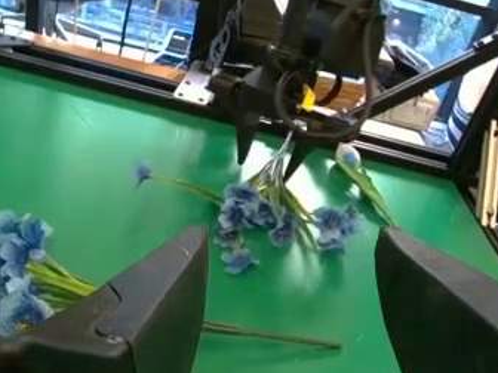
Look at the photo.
<question>To approach the blossom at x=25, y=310 from its side facing away from the gripper, should you come in from the left or right, in the camera's view?
(A) right (B) left</question>
<answer>B</answer>
<question>Should a planner that only sees the left half of the picture be able to grasp the blossom?
(A) no (B) yes</question>
<answer>B</answer>
